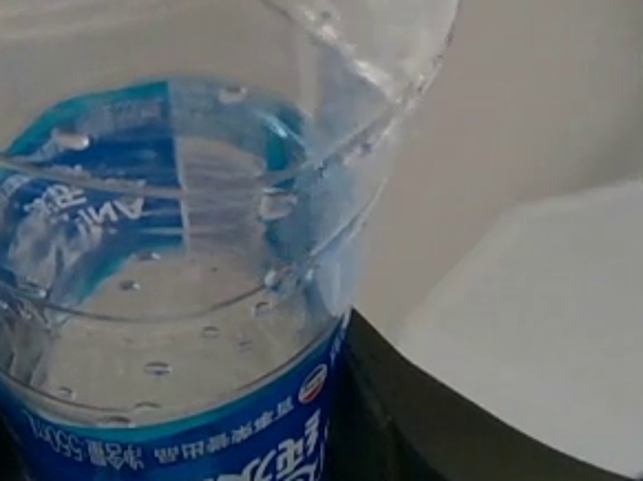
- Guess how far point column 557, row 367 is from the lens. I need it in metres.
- 0.512 metres
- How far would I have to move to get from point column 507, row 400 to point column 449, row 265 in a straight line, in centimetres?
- 35.7 centimetres
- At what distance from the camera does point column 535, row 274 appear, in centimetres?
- 48.6 centimetres
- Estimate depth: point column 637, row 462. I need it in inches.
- 21.1 inches
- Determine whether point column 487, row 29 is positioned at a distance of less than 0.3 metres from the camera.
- no
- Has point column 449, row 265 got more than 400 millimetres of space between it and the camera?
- yes
